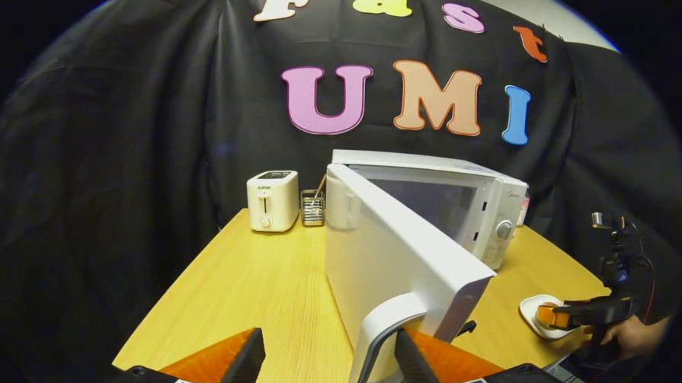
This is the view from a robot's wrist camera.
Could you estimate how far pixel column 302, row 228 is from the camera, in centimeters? The depth is 68.4 centimeters.
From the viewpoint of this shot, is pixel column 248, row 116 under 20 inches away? no
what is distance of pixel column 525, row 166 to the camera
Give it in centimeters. 80.5 centimeters from the camera.
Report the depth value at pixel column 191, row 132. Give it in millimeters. Around 682 millimeters.
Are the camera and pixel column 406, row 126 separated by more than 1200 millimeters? no
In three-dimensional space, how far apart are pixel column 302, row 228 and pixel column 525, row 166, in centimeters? 92.7 centimeters or so.
